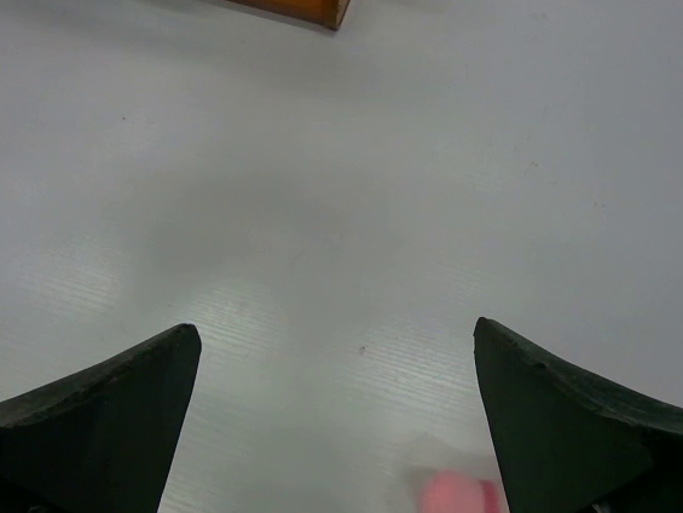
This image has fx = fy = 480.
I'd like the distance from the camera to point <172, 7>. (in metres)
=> It's 0.410 m away.
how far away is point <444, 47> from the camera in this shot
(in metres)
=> Roughly 0.404 m.
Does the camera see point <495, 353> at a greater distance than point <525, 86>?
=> no
